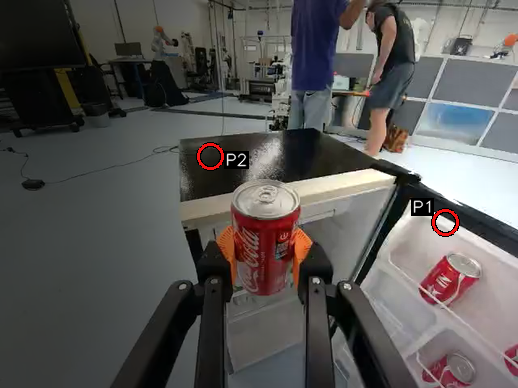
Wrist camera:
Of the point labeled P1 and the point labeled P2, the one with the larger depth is the point labeled P2.
